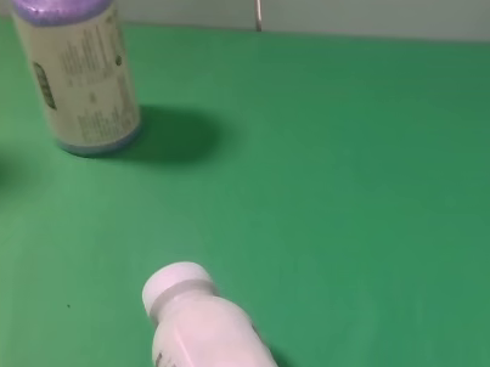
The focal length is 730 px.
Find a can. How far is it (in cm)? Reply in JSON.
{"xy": [77, 60], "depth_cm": 45.1}
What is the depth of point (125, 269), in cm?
43.6
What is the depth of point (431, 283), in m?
0.437
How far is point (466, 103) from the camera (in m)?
0.567
